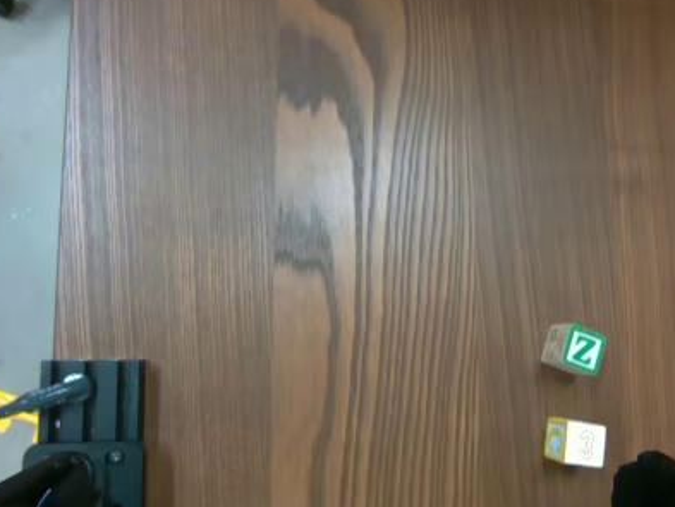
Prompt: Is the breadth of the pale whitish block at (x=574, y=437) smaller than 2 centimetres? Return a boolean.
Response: false

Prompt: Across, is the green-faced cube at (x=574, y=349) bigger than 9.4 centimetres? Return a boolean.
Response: false

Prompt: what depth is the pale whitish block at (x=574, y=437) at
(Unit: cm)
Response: approximately 39.1 centimetres

